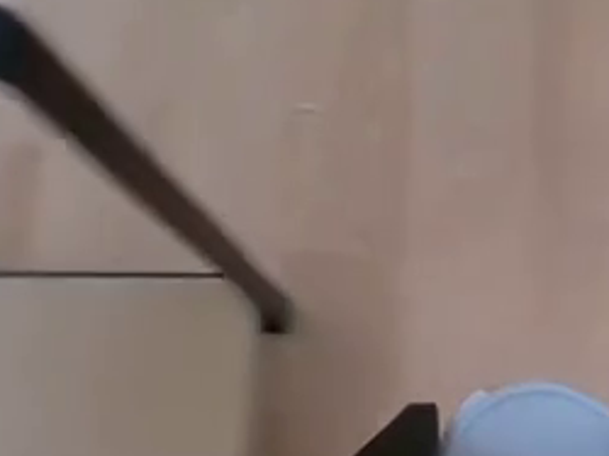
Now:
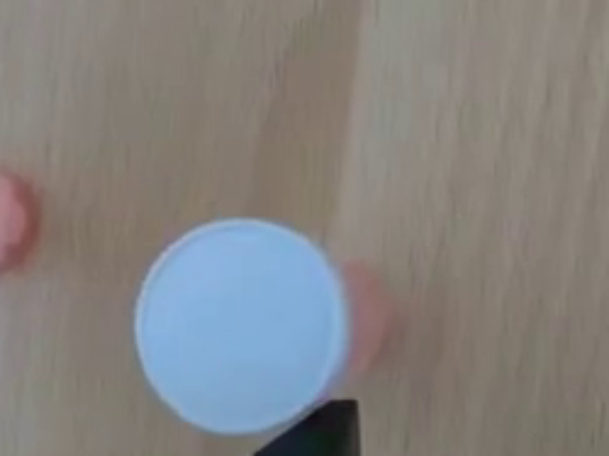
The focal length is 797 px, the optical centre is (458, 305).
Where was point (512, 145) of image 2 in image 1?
[68, 410]
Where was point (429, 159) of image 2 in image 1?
[13, 424]
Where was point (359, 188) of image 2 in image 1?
out of view
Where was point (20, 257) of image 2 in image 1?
out of view
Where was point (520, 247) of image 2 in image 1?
out of view
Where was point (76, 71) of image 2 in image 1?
out of view
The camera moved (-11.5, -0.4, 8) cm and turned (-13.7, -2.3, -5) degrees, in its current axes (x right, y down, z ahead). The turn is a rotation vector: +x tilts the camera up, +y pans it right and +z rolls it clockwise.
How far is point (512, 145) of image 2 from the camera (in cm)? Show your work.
Same point in image 1: (68, 410)
Lens distortion: small
With the camera's turn undone = (68, 410) rotated by (13.7, 2.3, 5) degrees = (107, 186)
Parallax in x = 107 − 512 = -405 px
Pixels from centre = 107 − 458 = -351 px
Depth = (focal length × move right − pixels from centre × move ahead) ÷ parallax = (797 × (-11.5) − (-351) × 8) ÷ (-405) = (-9165.5 − (-2808)) ÷ (-405) = -6357.5 ÷ (-405) = 15.7 cm
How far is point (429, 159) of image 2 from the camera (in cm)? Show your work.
Same point in image 1: (13, 424)
Lens distortion: small
With the camera's turn undone = (13, 424) rotated by (13.7, 2.3, 5) degrees = (54, 195)
Parallax in x = 54 − 429 = -375 px
Pixels from centre = 54 − 458 = -404 px
Depth = (focal length × move right − pixels from centre × move ahead) ÷ parallax = (797 × (-11.5) − (-404) × 8) ÷ (-375) = (-9165.5 − (-3232)) ÷ (-375) = -5933.5 ÷ (-375) = 15.8 cm
